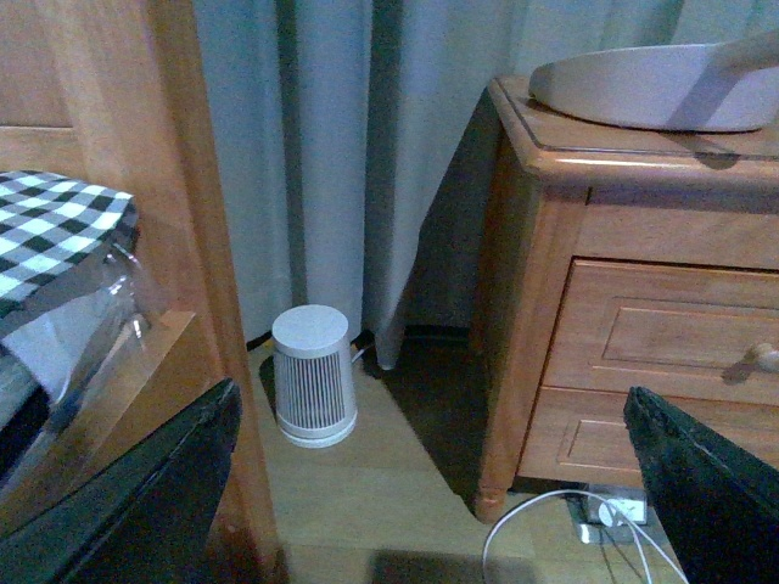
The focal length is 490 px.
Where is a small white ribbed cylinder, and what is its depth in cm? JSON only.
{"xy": [313, 375], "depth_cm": 72.2}
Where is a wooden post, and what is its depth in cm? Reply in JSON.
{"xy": [201, 181], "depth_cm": 33.3}
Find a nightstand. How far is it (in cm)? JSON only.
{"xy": [633, 230], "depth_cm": 39.0}
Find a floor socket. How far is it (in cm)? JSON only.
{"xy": [614, 509], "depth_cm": 65.0}
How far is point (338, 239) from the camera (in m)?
0.745
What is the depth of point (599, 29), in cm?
63.0
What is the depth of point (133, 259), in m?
0.298
